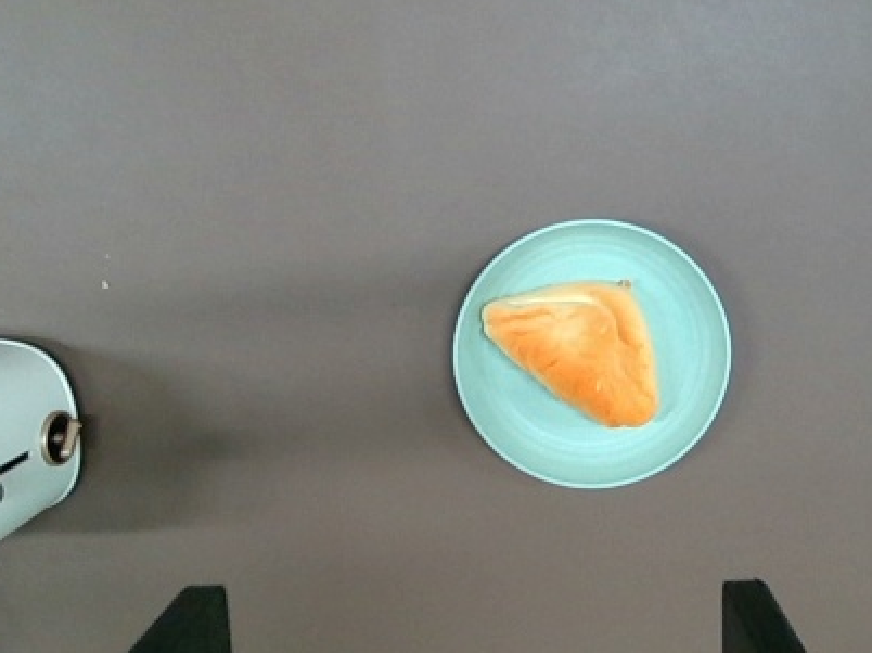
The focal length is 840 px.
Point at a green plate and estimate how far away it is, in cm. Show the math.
Location: (515, 413)
Edge pixels: (454, 353), (729, 353)
Size in pixels = 729 - 454 = 275 px
Physical size ≈ 20.1 cm
Depth = focal length · physical size / size in pixels = 840 · 20.1 / 275 = 61.4 cm
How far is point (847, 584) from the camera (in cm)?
65.6
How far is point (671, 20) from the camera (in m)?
0.586
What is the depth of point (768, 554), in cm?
65.2
